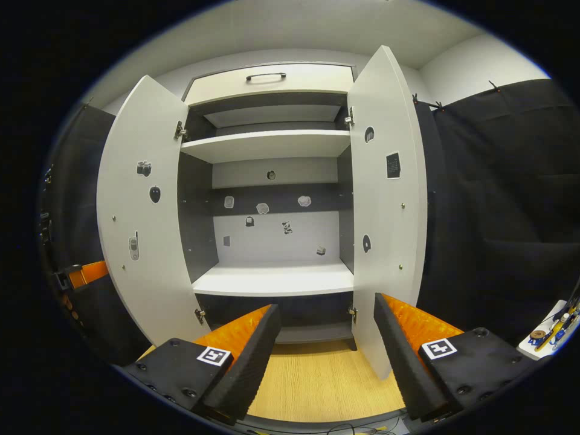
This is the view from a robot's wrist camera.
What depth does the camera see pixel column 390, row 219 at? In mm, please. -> It's roughly 159 mm from the lens.
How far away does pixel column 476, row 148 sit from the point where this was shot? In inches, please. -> Roughly 12.8 in.
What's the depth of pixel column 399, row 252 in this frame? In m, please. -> Looks like 0.143 m.
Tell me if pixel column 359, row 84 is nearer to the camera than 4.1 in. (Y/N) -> N
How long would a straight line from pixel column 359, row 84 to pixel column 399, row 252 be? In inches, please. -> Straight line: 9.7 in.
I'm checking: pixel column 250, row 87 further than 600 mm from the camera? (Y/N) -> N
